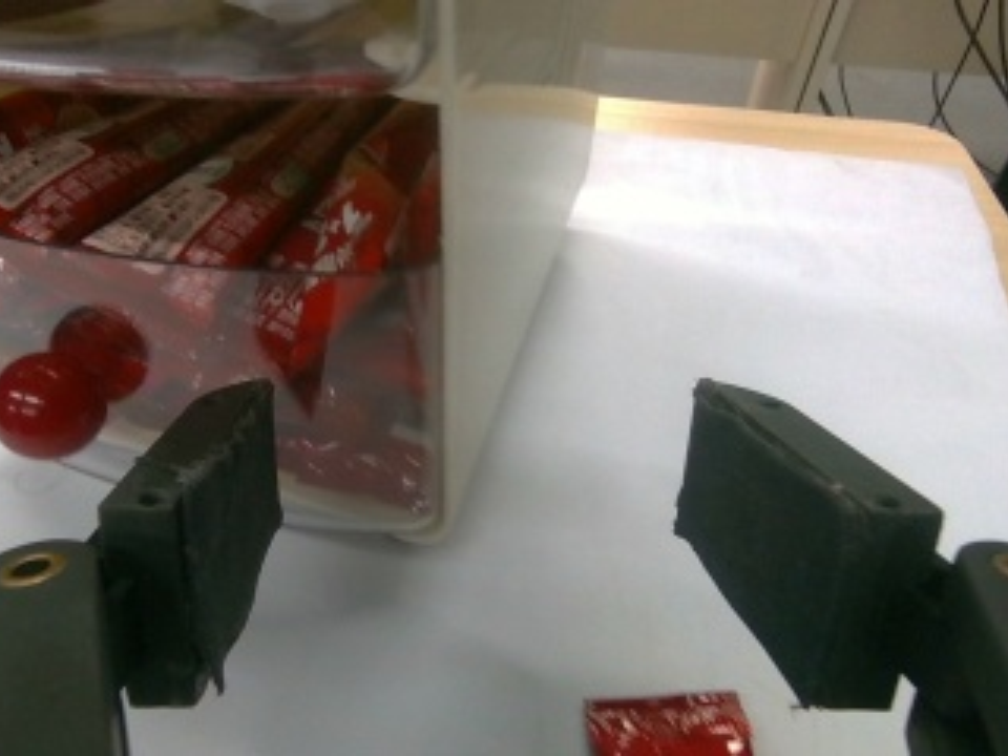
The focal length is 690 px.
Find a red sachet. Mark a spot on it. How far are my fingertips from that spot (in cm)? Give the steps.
Where the fingertips would meet: pixel (471, 430), depth ≈ 11.2 cm
Red sachet: pixel (675, 726), depth ≈ 11.8 cm
Ahead = object depth − fingertip depth = 11.8 − 11.2 = 0.6 cm
Right of the fingertips ≈ 3.6 cm
Down from the fingertips ≈ 5.2 cm
Straight-line distance = √(ahead² + right² + down²) = √(0.6² + 3.6² + 5.2²) = 6.4 cm
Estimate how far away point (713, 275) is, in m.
0.226
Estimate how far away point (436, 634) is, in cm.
13.8
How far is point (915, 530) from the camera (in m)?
0.065
